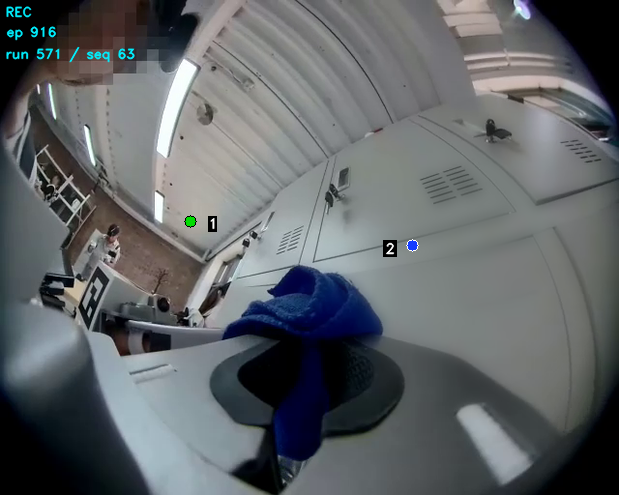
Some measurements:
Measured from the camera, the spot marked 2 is 13 cm away.
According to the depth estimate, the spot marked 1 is 278 cm from the camera.
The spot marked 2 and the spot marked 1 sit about 393 cm from each other.
